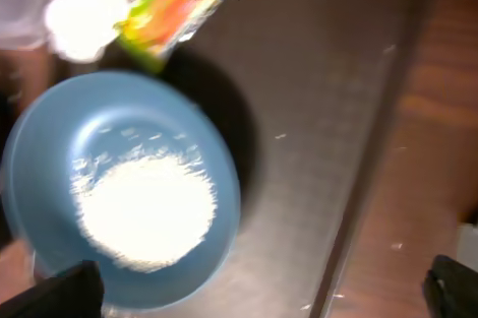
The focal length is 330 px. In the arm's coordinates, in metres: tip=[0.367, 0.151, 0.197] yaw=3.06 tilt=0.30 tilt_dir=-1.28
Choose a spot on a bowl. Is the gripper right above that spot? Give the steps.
Bowl: pixel (119, 188)
Going straight down, the gripper lands at: (284, 170)
Offset right in the picture ≈ -0.158 m
Offset up in the picture ≈ -0.022 m
Picture right, in the arm's axes = (cos(yaw), sin(yaw)) = (cos(3.06), sin(3.06)) = (-0.997, 0.082)
Picture up, in the arm's axes = (-sin(yaw), cos(yaw)) = (-0.082, -0.997)
Move = offset right * picture right + offset up * picture up = -0.158 * (-0.997, 0.082) + (-0.022) * (-0.082, -0.997) = (0.159, 0.009) m
Goal = tip + move = (0.367, 0.151) + (0.159, 0.009) = (0.526, 0.160) m
Distance to move = sqrt(0.159^2 + 0.009^2) = 0.159 m
Lined up (within 0.02 m)? 0.159 >= 0.02, so no
